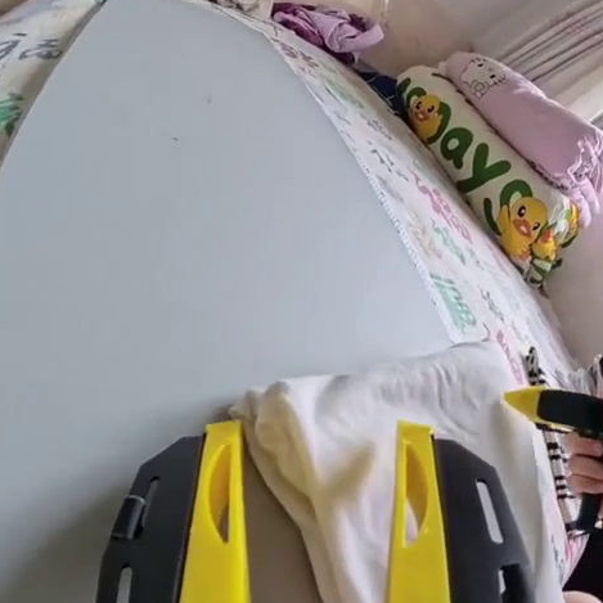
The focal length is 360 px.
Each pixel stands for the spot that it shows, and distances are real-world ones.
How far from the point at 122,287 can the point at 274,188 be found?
8.21 inches

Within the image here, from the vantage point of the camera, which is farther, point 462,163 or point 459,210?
point 462,163

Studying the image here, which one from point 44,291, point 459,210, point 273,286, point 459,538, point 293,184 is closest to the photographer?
point 459,538

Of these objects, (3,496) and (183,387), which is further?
(183,387)

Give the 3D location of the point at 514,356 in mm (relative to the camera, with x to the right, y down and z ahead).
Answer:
(379, 78, 573)

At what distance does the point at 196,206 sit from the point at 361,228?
0.216 metres

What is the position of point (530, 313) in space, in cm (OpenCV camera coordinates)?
(67.8, -0.4, 96.3)

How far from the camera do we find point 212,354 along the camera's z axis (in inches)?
7.53

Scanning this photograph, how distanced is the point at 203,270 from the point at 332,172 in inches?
12.09

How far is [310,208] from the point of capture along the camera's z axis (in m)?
0.371

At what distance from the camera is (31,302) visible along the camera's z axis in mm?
148

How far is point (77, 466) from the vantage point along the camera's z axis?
116 millimetres

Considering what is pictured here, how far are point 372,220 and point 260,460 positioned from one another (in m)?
0.371

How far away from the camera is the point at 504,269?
1.002 meters

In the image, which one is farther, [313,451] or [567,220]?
[567,220]

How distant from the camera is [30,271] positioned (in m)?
0.157

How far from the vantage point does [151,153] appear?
0.274 metres

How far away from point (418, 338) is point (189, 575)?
0.323 meters

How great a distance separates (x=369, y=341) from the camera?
0.291 metres

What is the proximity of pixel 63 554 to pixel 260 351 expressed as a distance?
0.149 meters

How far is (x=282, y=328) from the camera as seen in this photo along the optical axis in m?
0.237

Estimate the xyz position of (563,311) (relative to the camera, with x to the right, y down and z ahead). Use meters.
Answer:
(1.150, -0.031, 1.367)

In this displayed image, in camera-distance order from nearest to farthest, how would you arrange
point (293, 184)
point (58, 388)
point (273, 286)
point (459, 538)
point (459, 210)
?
point (459, 538)
point (58, 388)
point (273, 286)
point (293, 184)
point (459, 210)
